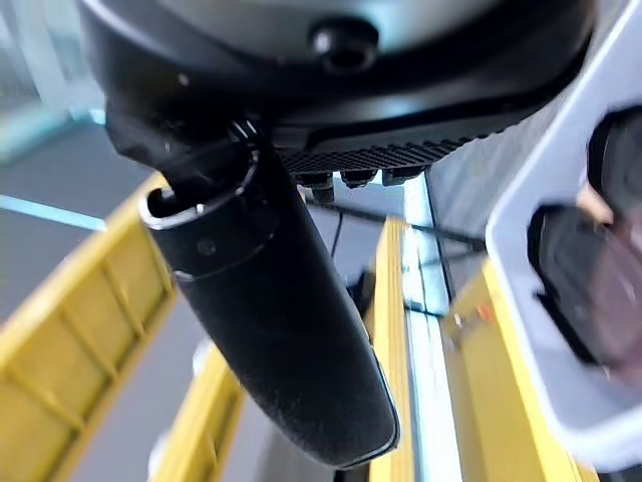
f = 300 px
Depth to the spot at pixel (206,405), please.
Approximately 56.5 centimeters.

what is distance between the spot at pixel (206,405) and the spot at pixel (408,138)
Approximately 63.2 centimeters.

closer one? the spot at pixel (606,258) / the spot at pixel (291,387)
The spot at pixel (291,387).

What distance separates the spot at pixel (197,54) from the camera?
Approximately 4.3 centimeters.

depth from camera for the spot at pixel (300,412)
Approximately 7.8 centimeters.

